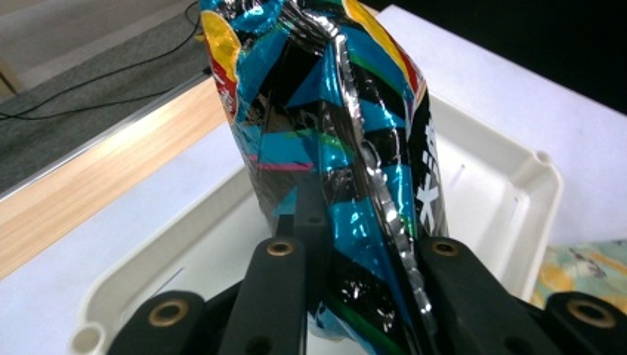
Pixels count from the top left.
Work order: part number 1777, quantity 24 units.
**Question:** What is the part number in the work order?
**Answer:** Part number 1777.

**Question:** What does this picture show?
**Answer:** A black gripper is holding a shiny, crinkled, multicolored bag above a white tray on a light-colored surface.

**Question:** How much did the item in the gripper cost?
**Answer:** The photo can't tell us its price.

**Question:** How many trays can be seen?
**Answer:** There is one tray.

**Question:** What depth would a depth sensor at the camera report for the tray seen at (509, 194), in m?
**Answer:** Measured from the camera, the tray seen at (509, 194) is 0.29 meters away.

